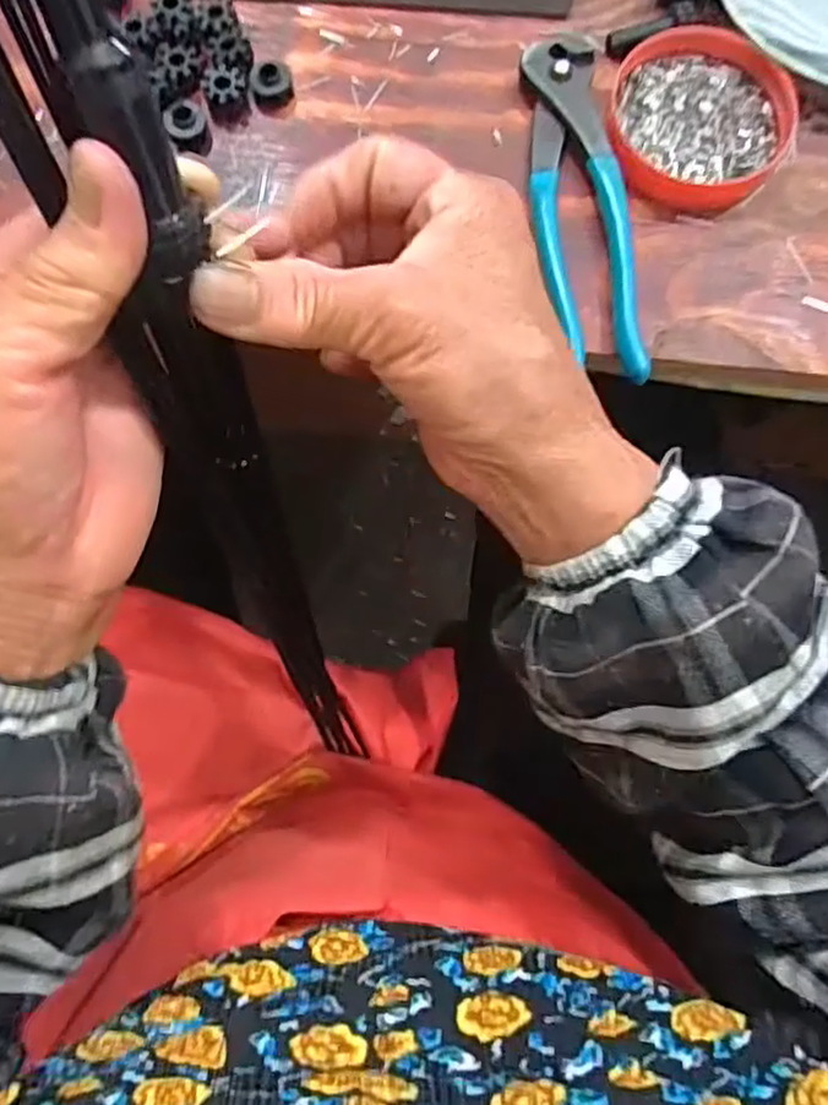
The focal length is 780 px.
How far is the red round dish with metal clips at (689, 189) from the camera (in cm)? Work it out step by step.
Opposite edges: (702, 25), (702, 216)
Physical size parallel to the image plane ≈ 8.5 cm
Size in pixels = 216 - 25 = 191 px
Depth = focal length * physical size / size in pixels = 780 * 8.5 / 191 = 34.7 cm
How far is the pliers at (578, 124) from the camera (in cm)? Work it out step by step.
Opposite edges: (576, 33), (626, 377)
Physical size parallel to the image plane ≈ 15.2 cm
Size in pixels = sqrt((626 - 576)^2 + (377 - 33)^2) = 348 px
Depth = focal length * physical size / size in pixels = 780 * 15.2 / 348 = 34.1 cm
